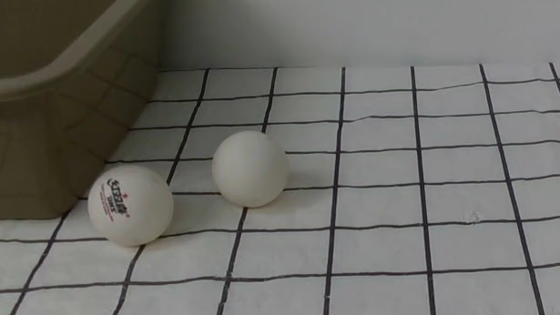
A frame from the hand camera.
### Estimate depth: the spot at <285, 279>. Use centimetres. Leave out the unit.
38.8

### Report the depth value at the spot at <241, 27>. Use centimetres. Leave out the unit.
59.7

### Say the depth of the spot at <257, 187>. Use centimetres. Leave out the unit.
43.8

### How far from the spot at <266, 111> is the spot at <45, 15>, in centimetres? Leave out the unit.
16.7

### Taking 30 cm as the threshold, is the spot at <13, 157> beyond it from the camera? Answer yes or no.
Yes.

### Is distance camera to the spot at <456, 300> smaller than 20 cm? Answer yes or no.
No.

